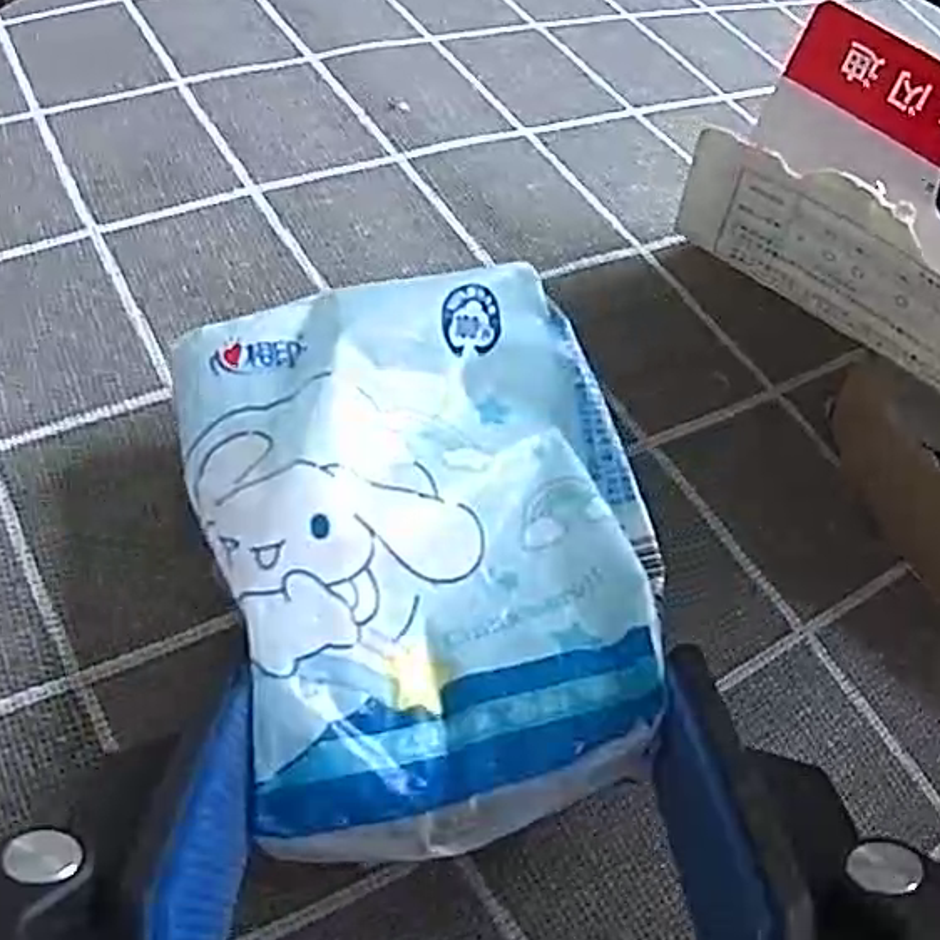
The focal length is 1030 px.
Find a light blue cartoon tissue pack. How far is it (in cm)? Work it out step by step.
Position in the image: (415, 500)
Opposite edges: (238, 603), (647, 522)
Apparent span = sqrt((647 - 238)**2 + (603 - 522)**2) = 417 px
True span ~ 5.1 cm
Depth = focal length * true span / apparent span = 1030 * 5.1 / 417 = 12.6 cm
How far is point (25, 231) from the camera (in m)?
0.18
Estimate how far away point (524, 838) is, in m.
0.12
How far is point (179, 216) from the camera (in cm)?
18.6
